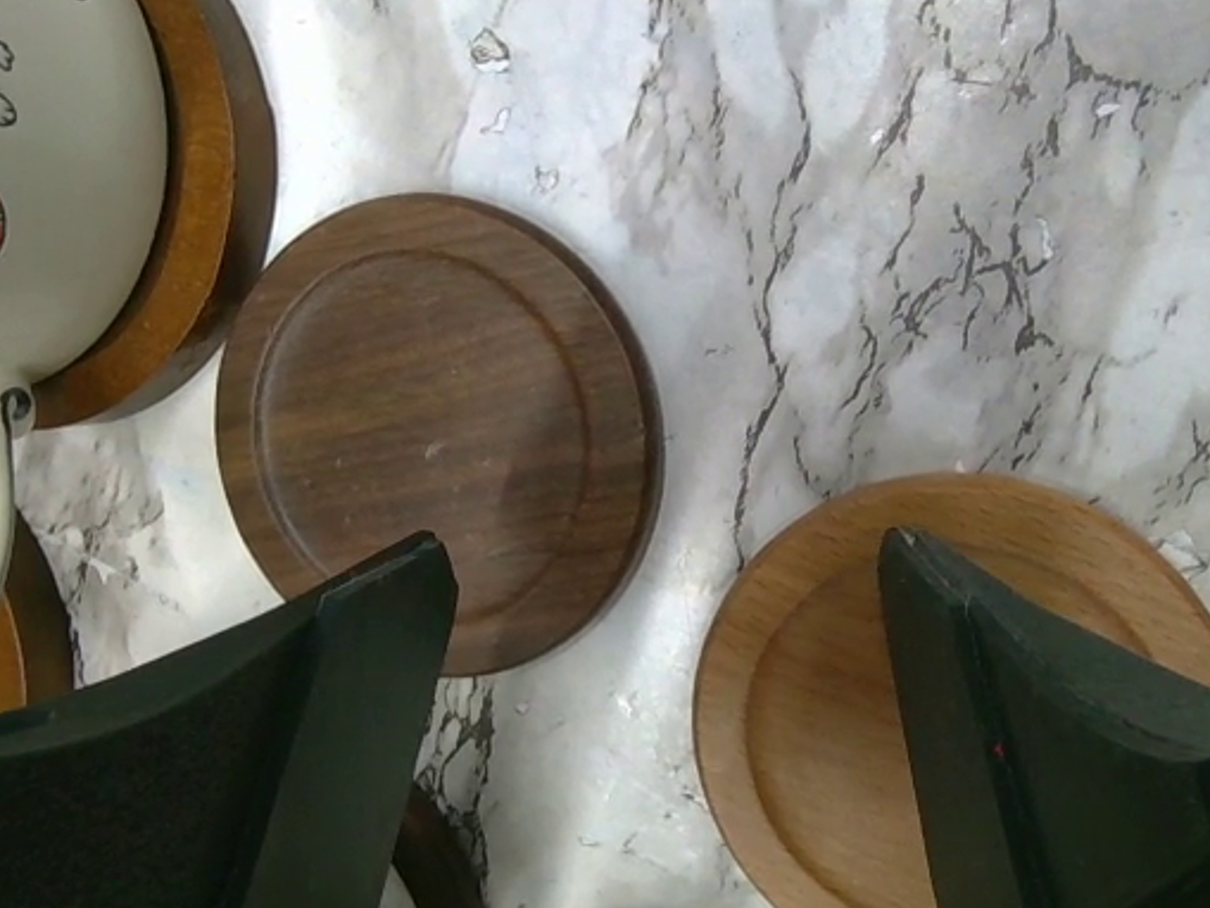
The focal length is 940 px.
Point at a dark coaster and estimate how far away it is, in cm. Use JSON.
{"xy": [429, 388], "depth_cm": 17.0}
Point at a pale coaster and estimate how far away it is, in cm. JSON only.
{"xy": [811, 733], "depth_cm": 15.6}
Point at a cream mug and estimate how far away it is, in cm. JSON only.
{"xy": [15, 139], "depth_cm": 14.0}
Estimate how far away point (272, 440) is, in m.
0.178
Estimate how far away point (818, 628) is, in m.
0.152
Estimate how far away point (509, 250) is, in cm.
16.2
